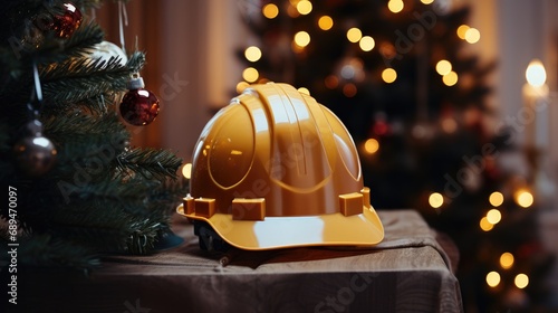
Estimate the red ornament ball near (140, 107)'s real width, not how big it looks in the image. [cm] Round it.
Maybe 5 centimeters.
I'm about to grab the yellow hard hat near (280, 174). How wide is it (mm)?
About 213 millimeters across.
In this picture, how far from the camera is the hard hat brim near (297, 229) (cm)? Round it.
Estimated at 132 centimeters.
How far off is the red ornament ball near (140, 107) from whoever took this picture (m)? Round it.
Maybe 1.37 meters.
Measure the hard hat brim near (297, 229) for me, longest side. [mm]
It comes to about 267 millimeters.
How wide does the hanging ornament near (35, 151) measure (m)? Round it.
Probably around 0.06 meters.
